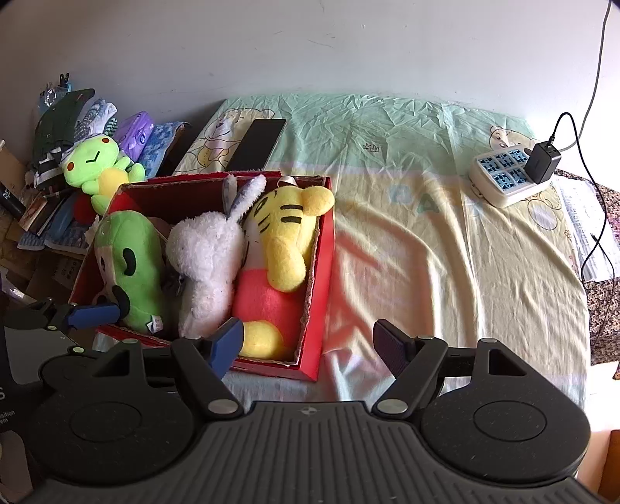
Prompt: depth of pixel <459, 130>
Response: 48.7 cm

Prompt: I'm trying to tell which is farther from the camera, pixel <122, 359> or pixel <453, 166>.
Response: pixel <453, 166>

Prompt: Estimate how far from the lens pixel <456, 399> is.
Response: 5.5 cm

